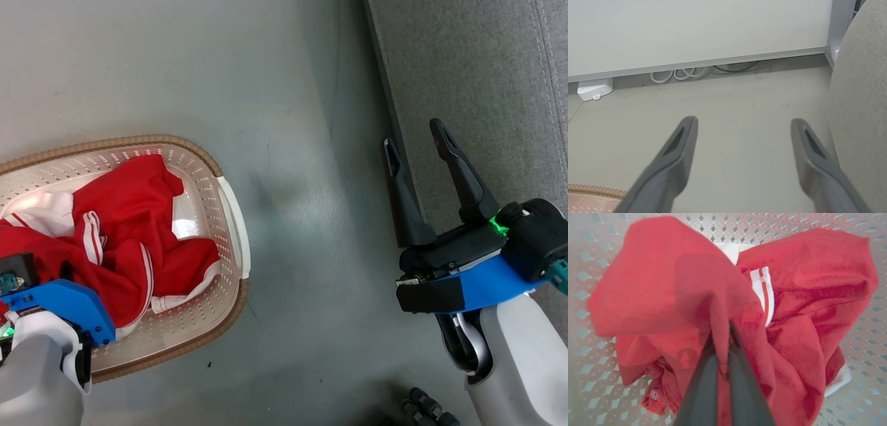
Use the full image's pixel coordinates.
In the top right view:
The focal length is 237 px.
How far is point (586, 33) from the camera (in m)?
0.567
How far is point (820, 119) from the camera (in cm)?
55.7
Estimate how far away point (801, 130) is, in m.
0.091
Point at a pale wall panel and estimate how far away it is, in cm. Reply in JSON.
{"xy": [656, 2], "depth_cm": 52.0}
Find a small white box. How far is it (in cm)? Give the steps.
Pixel: (594, 88)
Opposite edges: (576, 92), (612, 88)
Apparent size = √((612 − 576)² + (92 − 88)²) = 36 px
True size ≈ 10.2 cm
Depth = focal length × true size / apparent size = 237 × 10.2 / 36 = 67.1 cm
